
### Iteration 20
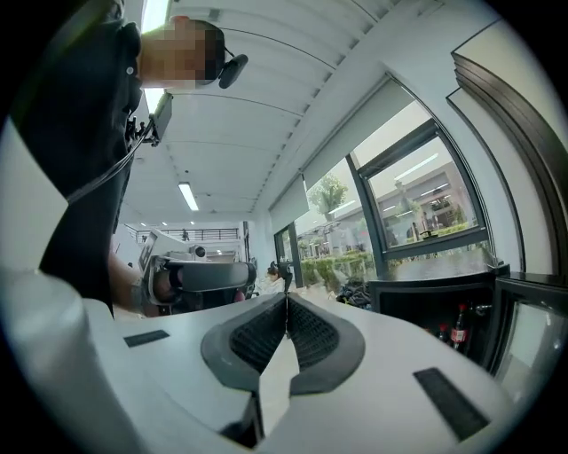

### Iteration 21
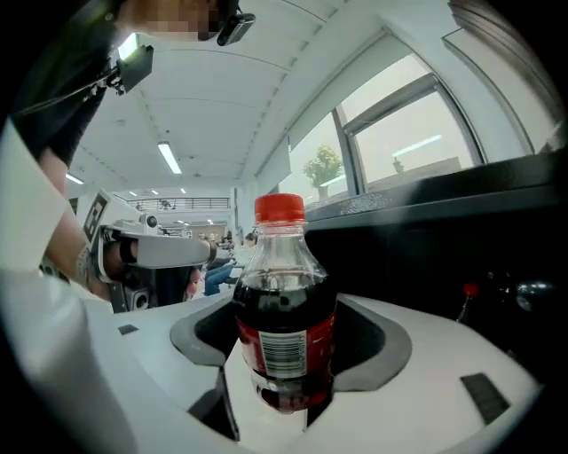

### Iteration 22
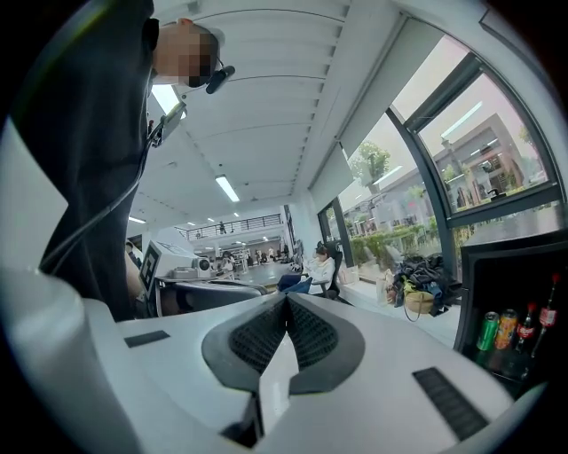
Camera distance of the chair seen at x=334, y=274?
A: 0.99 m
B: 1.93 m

B

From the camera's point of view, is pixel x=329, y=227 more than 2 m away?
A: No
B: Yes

B

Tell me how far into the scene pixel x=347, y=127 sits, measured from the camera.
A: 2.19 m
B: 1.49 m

B

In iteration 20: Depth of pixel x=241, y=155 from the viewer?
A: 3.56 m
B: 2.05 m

B

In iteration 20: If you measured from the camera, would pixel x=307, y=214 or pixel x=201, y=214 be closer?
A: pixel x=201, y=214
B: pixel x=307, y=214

B

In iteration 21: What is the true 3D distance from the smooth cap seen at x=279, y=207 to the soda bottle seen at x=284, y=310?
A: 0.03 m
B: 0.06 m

B

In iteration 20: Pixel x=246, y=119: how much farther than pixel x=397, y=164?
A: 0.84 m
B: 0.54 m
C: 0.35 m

B

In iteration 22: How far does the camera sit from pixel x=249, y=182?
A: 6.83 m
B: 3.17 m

B

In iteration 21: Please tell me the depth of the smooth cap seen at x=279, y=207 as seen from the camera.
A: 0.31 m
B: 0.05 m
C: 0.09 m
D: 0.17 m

C

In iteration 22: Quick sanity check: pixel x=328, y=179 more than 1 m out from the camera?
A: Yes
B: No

A

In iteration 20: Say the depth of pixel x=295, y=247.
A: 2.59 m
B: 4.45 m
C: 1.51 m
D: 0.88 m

A

